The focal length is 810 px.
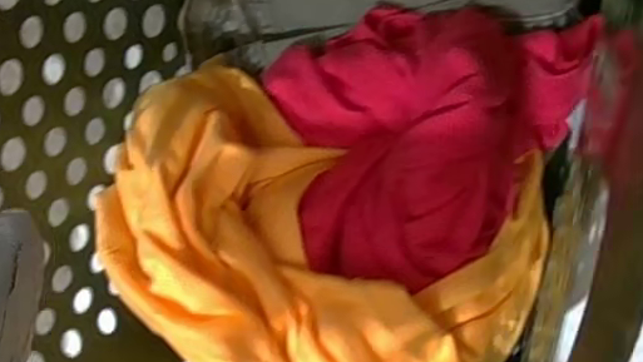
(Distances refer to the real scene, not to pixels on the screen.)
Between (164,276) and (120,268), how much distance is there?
32 mm

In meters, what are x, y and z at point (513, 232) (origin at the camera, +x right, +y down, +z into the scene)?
(0.090, 0.025, 0.386)

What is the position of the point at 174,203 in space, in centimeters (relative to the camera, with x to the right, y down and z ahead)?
(-7.2, 1.1, 39.2)

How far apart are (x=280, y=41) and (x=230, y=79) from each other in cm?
3.7

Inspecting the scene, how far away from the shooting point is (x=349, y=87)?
38.7cm

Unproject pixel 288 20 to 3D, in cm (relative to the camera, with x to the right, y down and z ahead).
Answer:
(-1.8, -8.6, 44.8)

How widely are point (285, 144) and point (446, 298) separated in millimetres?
112

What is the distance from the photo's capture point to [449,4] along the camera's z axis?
39.3 cm

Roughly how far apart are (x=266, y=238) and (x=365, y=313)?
64 mm

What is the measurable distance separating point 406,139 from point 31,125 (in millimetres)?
189

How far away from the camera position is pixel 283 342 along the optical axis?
1.303 ft

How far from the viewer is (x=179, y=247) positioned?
0.389 metres

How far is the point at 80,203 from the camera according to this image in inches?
17.45

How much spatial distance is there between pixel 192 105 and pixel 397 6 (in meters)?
0.112

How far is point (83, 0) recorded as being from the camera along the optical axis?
16.65 inches

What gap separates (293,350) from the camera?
0.395m

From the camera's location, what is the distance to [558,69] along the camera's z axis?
0.373 m

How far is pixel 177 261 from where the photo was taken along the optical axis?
0.387 meters
